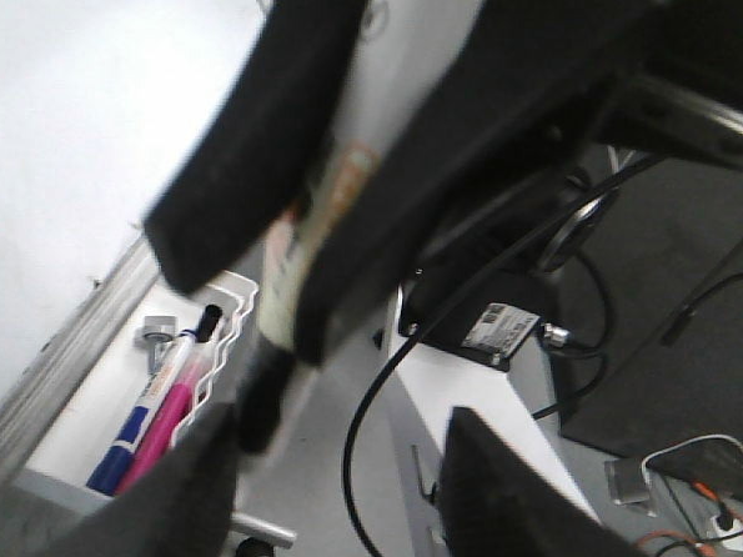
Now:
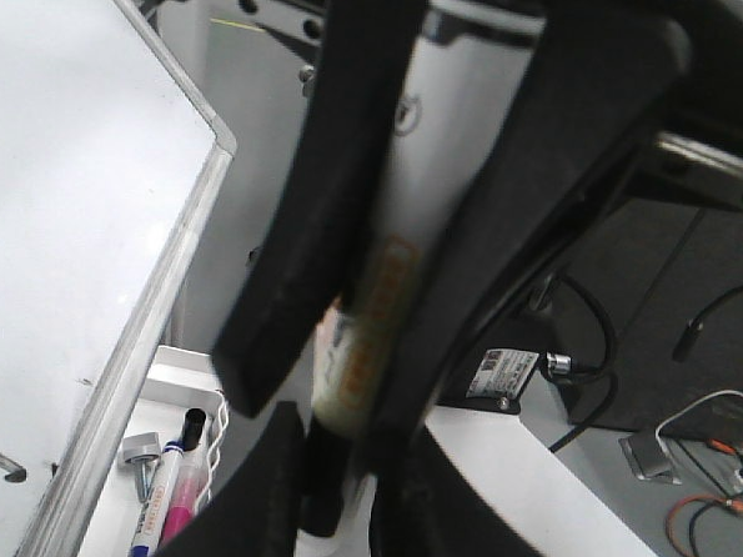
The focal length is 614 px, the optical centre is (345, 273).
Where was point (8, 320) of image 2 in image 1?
[80, 152]
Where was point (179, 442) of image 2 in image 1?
[194, 331]
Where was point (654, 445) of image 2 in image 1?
[638, 473]
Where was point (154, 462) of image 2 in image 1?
[168, 344]
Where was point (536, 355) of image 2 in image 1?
[535, 317]
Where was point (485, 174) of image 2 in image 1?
moved
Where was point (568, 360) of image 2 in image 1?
[566, 334]
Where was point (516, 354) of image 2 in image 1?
[517, 312]
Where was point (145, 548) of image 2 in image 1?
[145, 410]
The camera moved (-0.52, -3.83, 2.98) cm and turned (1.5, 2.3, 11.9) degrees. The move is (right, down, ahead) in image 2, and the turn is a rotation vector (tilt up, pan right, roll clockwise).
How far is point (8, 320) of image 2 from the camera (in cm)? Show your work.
In image 1: (80, 152)
Lens distortion: small
With the camera's turn undone = (80, 152) rotated by (-1.5, -2.3, -11.9) degrees = (33, 227)
Parallax in y = 227 - 320 = -93 px
Pixels from centre = 227 - 273 = -46 px
Depth = (focal length * move down - pixels from centre * move ahead) / parallax = (614 * (-3.83) - (-46) * 2.98) / (-93) = (-2351.62 - (-137.08)) / (-93) = -2214.54 / (-93) = 23.8 cm
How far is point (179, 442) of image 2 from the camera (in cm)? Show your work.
In image 1: (194, 331)
Lens distortion: small
With the camera's turn undone = (194, 331) rotated by (-1.5, -2.3, -11.9) degrees = (184, 381)
Parallax in y = 381 - 442 = -61 px
Pixels from centre = 381 - 273 = 108 px
Depth = (focal length * move down - pixels from centre * move ahead) / parallax = (614 * (-3.83) - 108 * 2.98) / (-61) = (-2351.62 - 321.84) / (-61) = -2673.46 / (-61) = 43.8 cm
